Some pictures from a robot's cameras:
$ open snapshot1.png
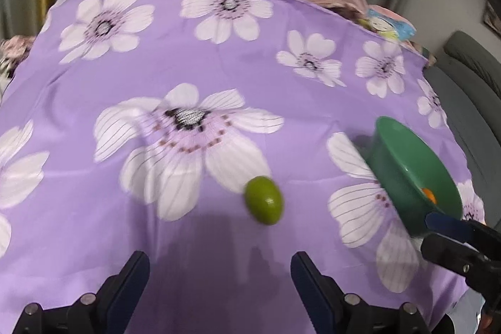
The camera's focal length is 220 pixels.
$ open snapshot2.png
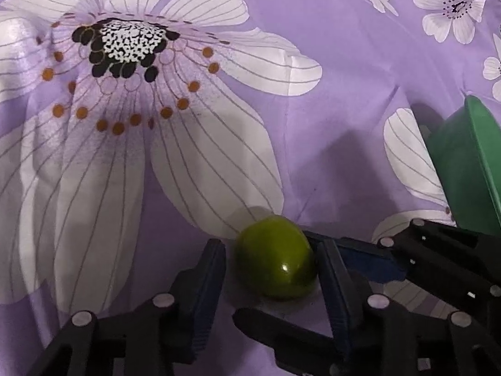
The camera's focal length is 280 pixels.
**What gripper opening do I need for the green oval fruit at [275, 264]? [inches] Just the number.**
1.4

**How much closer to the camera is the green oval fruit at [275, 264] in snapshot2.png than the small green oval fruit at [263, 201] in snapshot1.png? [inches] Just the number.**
3.1

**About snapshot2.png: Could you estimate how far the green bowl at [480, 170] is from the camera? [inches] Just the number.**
6.8

